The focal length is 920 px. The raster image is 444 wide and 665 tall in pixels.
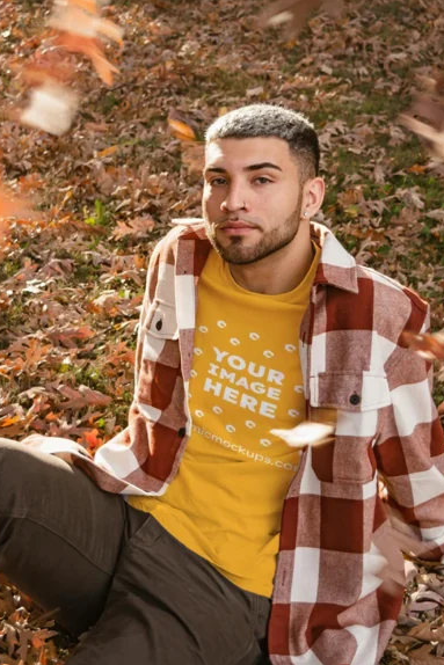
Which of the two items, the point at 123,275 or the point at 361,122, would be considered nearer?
the point at 123,275

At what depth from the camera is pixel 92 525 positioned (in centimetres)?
285

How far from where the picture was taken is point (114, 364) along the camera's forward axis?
4.69m

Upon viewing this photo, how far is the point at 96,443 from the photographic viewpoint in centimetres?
406

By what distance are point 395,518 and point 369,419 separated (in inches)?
23.9

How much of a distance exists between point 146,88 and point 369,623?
5.96m

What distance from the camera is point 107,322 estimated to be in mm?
5071

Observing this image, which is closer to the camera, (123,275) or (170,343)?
(170,343)

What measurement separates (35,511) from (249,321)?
91 centimetres

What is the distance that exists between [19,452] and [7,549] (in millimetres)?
302

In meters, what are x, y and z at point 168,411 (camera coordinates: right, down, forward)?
(-0.18, 0.26, 3.06)

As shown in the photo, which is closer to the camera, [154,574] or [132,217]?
[154,574]

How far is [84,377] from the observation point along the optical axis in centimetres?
463

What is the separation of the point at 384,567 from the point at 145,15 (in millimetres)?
8020

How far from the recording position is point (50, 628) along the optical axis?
10.7 ft

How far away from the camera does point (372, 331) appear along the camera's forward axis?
284 centimetres

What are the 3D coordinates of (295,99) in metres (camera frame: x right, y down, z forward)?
(0.62, -1.98, 7.79)

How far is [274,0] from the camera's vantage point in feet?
35.1

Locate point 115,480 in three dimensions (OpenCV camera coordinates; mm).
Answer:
(-340, 469, 2940)

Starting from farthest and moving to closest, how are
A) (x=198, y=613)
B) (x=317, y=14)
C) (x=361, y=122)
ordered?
(x=317, y=14)
(x=361, y=122)
(x=198, y=613)

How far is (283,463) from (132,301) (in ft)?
8.03

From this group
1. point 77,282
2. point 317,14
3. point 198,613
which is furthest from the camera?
point 317,14

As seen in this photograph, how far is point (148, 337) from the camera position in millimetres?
3151
